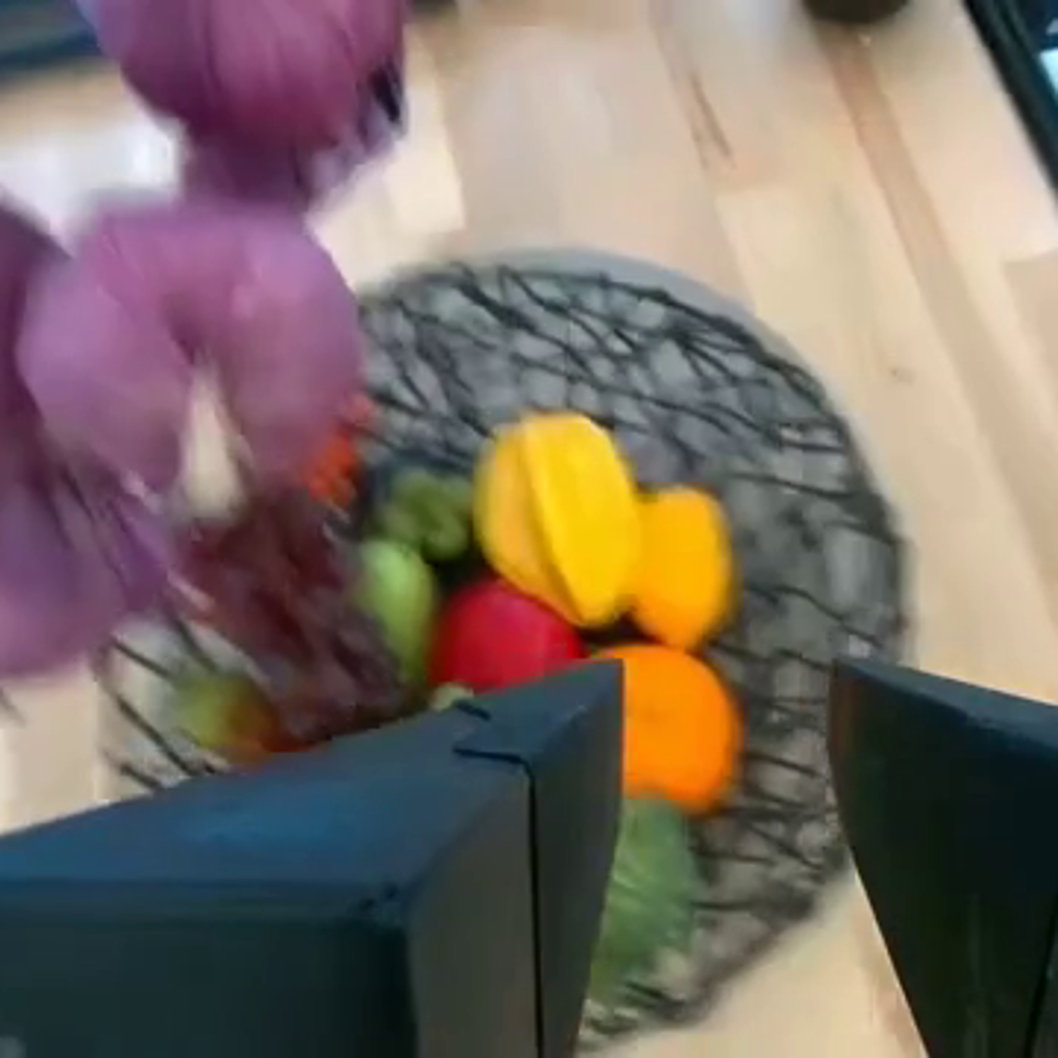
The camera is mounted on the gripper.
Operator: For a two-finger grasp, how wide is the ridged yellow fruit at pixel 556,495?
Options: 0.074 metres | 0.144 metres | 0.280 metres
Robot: 0.074 metres
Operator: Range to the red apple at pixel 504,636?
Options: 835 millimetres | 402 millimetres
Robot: 402 millimetres
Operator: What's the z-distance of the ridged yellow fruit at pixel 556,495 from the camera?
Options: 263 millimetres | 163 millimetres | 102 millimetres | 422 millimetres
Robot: 422 millimetres
